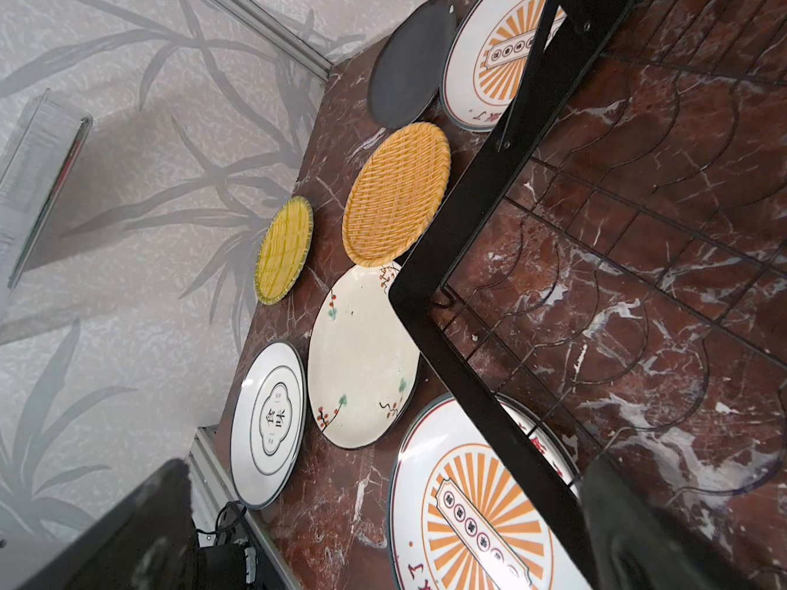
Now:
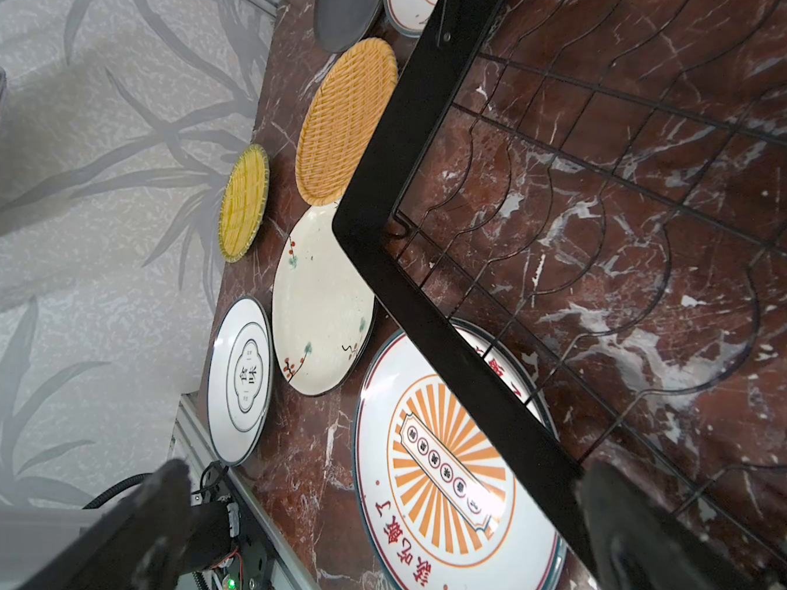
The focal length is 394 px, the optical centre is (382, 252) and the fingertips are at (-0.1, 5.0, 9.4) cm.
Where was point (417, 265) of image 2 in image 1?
[459, 335]
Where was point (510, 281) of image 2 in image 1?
[552, 365]
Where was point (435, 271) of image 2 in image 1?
[479, 345]
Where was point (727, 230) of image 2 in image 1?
[757, 351]
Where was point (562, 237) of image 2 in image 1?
[604, 331]
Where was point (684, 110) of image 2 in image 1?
[718, 240]
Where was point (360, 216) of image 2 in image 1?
[411, 285]
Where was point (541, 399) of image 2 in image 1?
[582, 482]
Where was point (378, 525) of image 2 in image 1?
[410, 587]
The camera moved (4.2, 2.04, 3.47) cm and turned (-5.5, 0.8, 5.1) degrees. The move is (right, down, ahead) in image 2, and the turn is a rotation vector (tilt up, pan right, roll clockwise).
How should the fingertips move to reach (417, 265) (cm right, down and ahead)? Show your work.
Match in image 1: (459, 335)
Lens distortion: small
Without the rotation = (459, 335) rotated by (5.5, -0.8, -5.1) degrees = (458, 289)
Parallax in x = 458 - 417 = 41 px
Pixels from centre = 458 - 382 = 76 px
Depth = (focal length * move right - pixels from centre * move ahead) / parallax = (394 * 4.2 - 76 * 3.47) / 41 = (1654.8 - 263.72) / 41 = 1391.08 / 41 = 33.9 cm
Right of the camera = (x - centre x) * depth / focal length = (417 - 382) * 33.9 / 394 = 3.0 cm
Down from the camera = (y - centre y) * depth / focal length = (265 - 252) * 33.9 / 394 = 1.1 cm
From the fingertips = (right, down, depth) - fingertips = (3.0, 1.1, 33.9) - (-0.1, 5.0, 9.4) = (3.1, -3.9, 24.5) cm
Between the fingers? no
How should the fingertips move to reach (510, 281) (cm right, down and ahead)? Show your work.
Match in image 1: (552, 365)
Lens distortion: small
Without the rotation = (552, 365) rotated by (5.5, -0.8, -5.1) degrees = (550, 310)
Parallax in x = 550 - 510 = 40 px
Pixels from centre = 550 - 382 = 168 px
Depth = (focal length * move right - pixels from centre * move ahead) / parallax = (394 * 4.2 - 168 * 3.47) / 40 = (1654.8 - 582.96) / 40 = 1071.84 / 40 = 26.8 cm
Right of the camera = (x - centre x) * depth / focal length = (510 - 382) * 26.8 / 394 = 8.7 cm
Down from the camera = (y - centre y) * depth / focal length = (281 - 252) * 26.8 / 394 = 2.0 cm
From the fingertips = (right, down, depth) - fingertips = (8.7, 2.0, 26.8) - (-0.1, 5.0, 9.4) = (8.8, -3.0, 17.4) cm
Between the fingers? no
